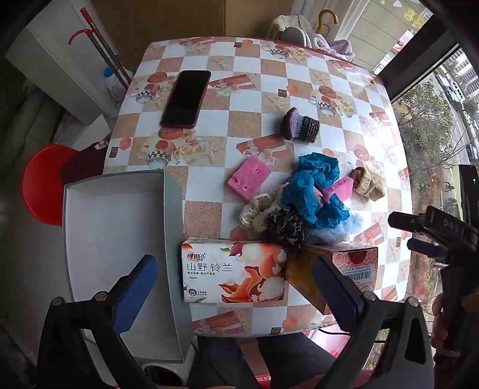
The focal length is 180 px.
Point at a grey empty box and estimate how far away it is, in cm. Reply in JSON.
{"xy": [120, 239], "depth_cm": 30.4}
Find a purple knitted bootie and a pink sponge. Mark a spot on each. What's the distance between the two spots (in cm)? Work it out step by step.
Purple knitted bootie: at (301, 125), depth ≈ 30.4 cm
Pink sponge: at (250, 177), depth ≈ 31.0 cm
Difference in the image plane ≈ 14.0 cm
Depth difference = 31.0 − 30.4 = 0.6 cm
Total distance = √(difference in the image plane² + depth difference²) = √(14.0² + 0.6²) = 14.0 cm
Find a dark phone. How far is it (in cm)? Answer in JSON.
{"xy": [187, 97], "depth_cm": 33.6}
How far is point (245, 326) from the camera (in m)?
0.294
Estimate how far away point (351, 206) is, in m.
0.335
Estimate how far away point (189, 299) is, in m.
0.245
